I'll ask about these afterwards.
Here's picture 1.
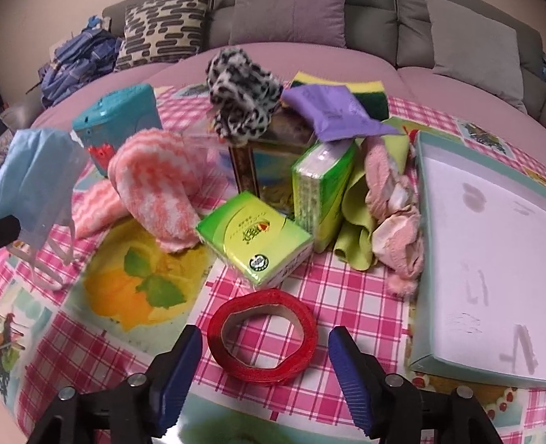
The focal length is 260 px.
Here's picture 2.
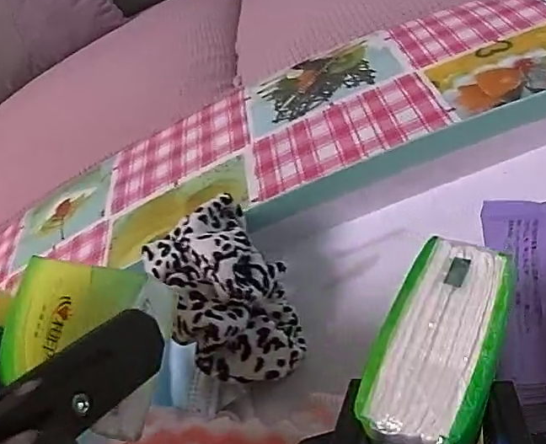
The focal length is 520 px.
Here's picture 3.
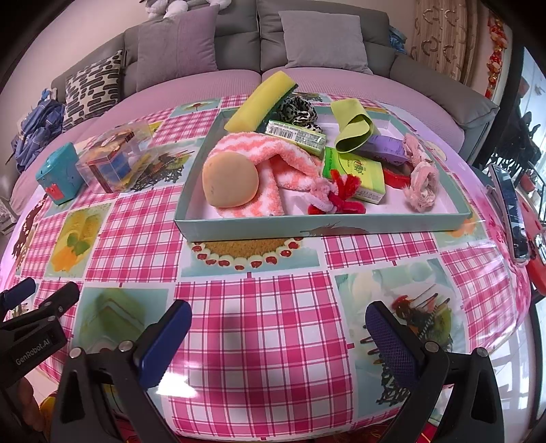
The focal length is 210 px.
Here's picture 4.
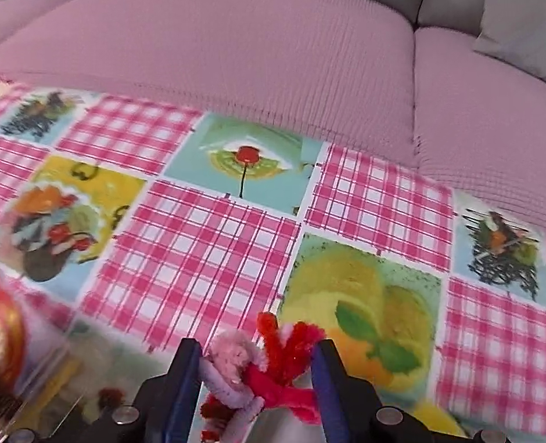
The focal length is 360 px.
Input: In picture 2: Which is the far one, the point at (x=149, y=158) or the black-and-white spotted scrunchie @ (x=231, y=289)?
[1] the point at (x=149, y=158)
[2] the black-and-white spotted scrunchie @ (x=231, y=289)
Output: 1
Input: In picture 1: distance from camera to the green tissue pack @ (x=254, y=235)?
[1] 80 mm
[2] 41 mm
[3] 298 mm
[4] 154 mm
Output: 4
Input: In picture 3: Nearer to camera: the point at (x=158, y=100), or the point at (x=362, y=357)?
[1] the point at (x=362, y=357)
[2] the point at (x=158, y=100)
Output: 1
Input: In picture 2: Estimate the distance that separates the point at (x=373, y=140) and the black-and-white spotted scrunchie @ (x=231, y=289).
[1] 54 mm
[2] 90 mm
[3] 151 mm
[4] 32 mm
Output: 3
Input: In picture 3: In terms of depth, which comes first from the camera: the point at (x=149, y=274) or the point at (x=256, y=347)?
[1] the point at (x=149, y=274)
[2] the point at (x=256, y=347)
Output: 2
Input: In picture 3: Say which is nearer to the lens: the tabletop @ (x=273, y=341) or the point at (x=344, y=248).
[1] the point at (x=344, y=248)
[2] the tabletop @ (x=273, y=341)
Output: 2
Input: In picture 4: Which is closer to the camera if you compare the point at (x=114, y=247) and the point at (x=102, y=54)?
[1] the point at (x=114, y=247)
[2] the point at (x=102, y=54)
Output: 1
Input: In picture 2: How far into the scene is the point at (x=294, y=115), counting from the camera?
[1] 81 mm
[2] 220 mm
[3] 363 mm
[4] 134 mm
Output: 3
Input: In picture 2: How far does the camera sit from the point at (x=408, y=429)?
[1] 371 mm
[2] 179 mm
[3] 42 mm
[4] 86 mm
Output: 4
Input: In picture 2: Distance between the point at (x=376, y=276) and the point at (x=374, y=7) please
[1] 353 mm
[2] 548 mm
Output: 1
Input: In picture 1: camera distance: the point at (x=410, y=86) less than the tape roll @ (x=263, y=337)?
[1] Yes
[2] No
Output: 2
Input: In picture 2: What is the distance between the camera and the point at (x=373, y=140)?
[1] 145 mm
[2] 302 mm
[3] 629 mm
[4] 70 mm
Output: 2
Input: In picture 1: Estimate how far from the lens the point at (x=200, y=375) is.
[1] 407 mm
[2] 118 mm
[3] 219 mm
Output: 2
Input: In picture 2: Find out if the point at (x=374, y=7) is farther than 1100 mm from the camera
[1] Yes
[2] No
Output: 2
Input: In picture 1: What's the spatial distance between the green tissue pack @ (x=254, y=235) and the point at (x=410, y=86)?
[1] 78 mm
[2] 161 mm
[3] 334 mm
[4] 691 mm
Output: 4
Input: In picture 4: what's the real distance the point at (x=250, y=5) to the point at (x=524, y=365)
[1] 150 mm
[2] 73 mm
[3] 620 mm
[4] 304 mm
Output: 3
